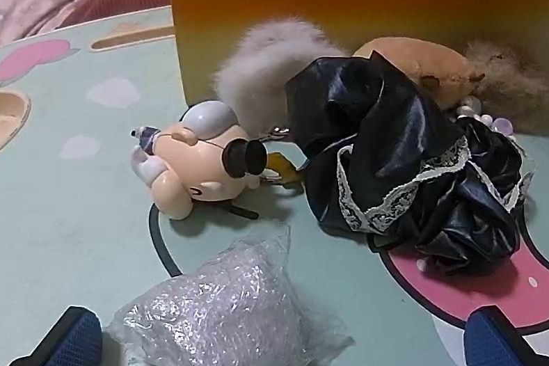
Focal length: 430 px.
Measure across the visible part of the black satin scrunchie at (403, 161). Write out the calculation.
Real size ≈ 5.3 cm
Edge pixels: (370, 248), (429, 94)
Apparent size = √((429 - 370)² + (248 - 94)²) = 165 px
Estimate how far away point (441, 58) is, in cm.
16.8
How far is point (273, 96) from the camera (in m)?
0.160
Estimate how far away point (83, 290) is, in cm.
12.4
